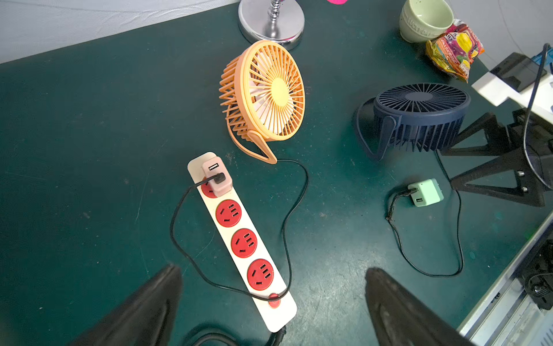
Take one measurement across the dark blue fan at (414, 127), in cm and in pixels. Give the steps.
Real size ≈ 11.8 cm
Edges: (407, 85), (419, 151)
Size in the image = √((419 - 407)² + (151 - 85)²) = 67 px
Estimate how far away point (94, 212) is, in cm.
27.1
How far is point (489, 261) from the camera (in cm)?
36.0
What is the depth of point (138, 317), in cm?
7.0
